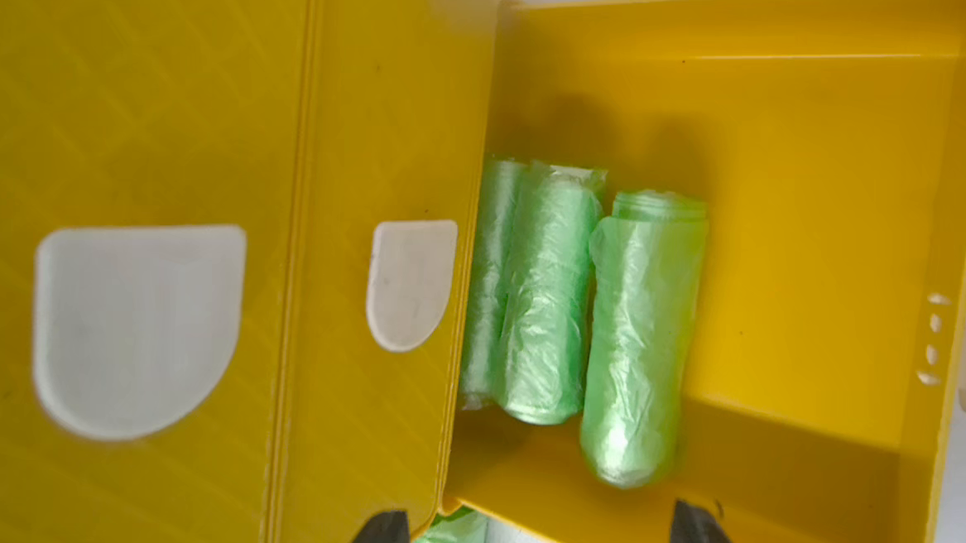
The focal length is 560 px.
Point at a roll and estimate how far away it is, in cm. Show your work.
Pixel: (647, 247)
Opposite edges: (613, 483), (656, 192)
Size in the image = √((656 - 613)² + (483 - 192)²) = 294 px
Real size ≈ 10.6 cm
Distance from the camera = focal length × real size / size in the image = 560 × 10.6 / 294 = 20.2 cm
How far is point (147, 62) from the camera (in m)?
0.10
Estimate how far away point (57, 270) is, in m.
0.09
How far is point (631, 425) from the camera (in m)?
0.21
